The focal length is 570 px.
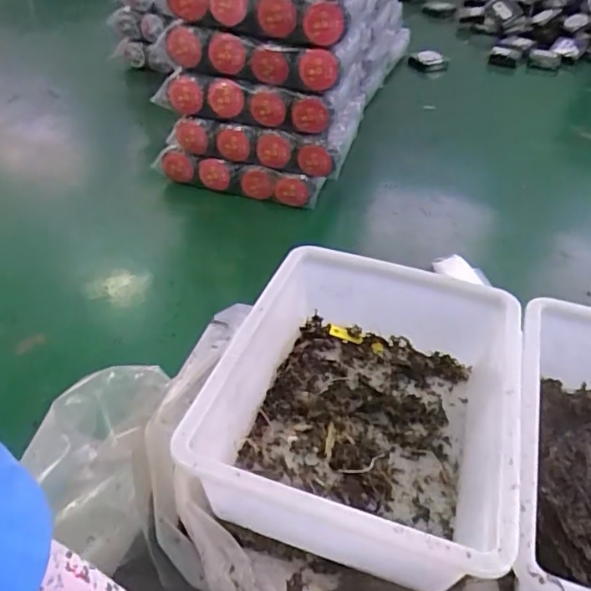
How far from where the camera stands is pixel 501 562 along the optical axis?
41.7cm

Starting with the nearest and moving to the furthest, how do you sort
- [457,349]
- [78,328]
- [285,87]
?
[457,349], [78,328], [285,87]

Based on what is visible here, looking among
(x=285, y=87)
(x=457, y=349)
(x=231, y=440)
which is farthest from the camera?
(x=285, y=87)

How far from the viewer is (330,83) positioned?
2202 mm

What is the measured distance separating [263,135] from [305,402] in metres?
1.887

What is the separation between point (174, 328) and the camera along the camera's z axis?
79.09 inches

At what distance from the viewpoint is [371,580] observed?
1.688 ft

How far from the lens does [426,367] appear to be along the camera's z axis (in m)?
0.730

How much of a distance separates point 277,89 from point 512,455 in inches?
79.70

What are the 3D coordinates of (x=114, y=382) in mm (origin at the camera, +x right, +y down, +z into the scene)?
(-442, 212, 1391)

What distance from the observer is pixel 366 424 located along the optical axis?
642 millimetres

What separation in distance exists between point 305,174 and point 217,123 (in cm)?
42.1

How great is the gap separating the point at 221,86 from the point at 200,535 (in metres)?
2.083

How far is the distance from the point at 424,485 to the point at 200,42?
2.037 metres

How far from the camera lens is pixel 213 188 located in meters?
2.604

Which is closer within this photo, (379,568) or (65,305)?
(379,568)

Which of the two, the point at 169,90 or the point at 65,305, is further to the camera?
the point at 169,90

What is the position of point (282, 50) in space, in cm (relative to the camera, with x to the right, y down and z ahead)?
(-4.8, -94.1, 220.3)

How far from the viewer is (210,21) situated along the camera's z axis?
88.00 inches

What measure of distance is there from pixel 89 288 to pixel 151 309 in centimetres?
27.4

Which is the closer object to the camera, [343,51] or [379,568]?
[379,568]

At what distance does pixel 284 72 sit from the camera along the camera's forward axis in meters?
2.288

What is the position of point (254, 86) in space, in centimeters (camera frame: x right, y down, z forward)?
(-16.6, -84.6, 231.9)
